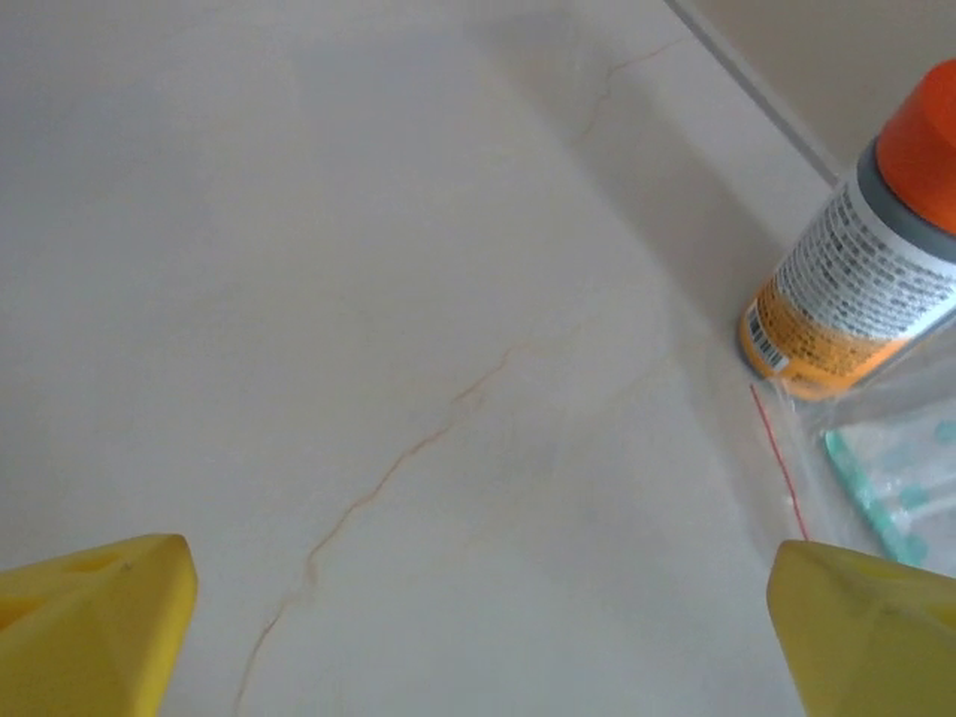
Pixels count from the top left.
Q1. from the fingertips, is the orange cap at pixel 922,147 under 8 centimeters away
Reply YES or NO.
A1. NO

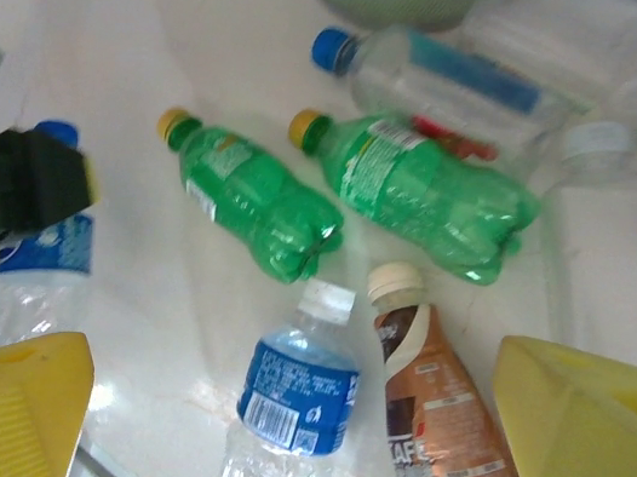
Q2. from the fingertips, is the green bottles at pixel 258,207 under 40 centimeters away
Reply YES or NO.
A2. YES

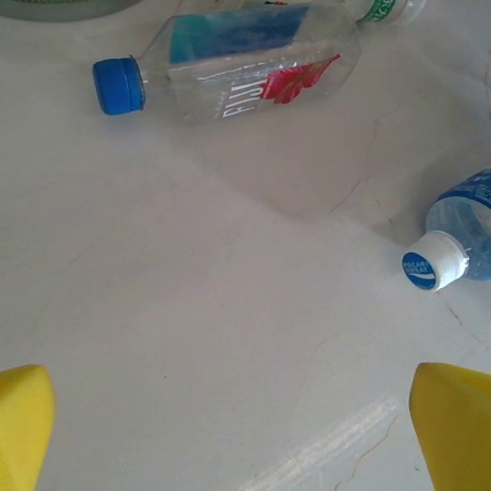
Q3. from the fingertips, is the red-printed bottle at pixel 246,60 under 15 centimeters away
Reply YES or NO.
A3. NO

